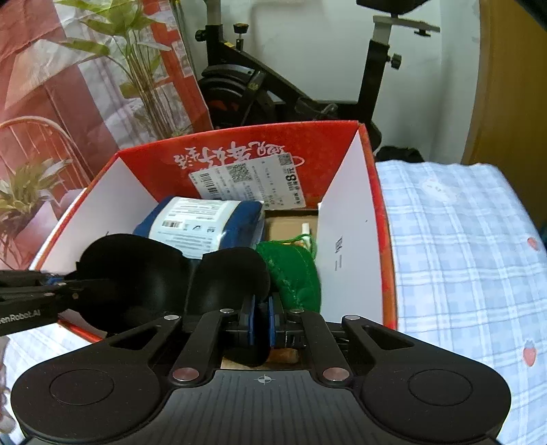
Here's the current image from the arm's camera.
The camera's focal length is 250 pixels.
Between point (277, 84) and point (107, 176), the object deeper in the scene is point (277, 84).
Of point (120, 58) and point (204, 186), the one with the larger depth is point (120, 58).
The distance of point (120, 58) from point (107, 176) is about 53.4 centimetres.
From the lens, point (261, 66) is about 76.2 centimetres away.
